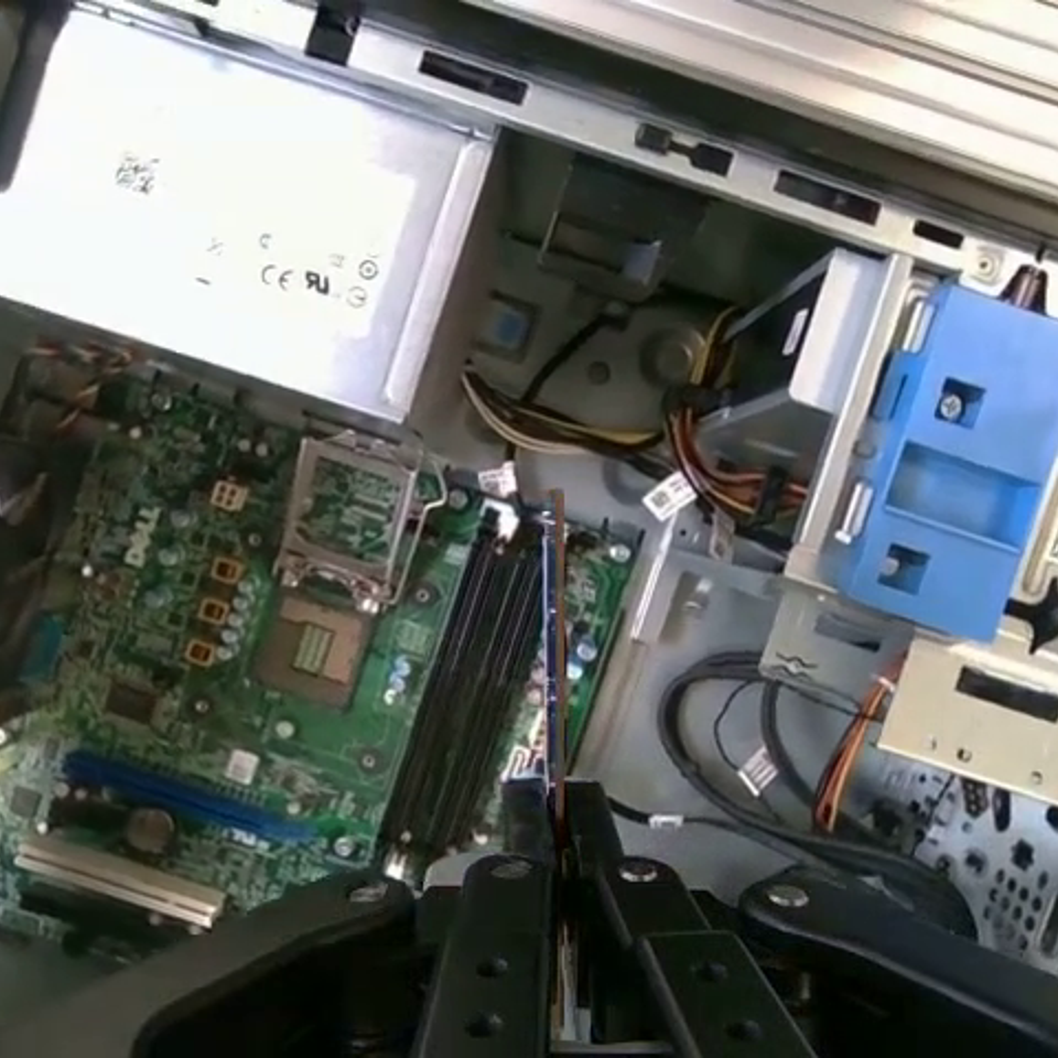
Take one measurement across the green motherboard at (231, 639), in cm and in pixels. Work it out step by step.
Actual span ≈ 20.0 cm
Edges: (156, 869), (301, 429)
Apparent span = sqrt((301 - 156)^2 + (869 - 429)^2) = 463 px
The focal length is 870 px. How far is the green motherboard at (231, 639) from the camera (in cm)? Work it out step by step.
Distance = focal length * actual span / apparent span = 870 * 20.0 / 463 = 37.6 cm
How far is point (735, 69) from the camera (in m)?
0.20
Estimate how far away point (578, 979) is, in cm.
12.1
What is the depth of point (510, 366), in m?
0.38
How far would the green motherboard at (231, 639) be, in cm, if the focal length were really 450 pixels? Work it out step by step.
Distance = focal length * actual span / apparent span = 450 * 20.0 / 463 = 19.4 cm
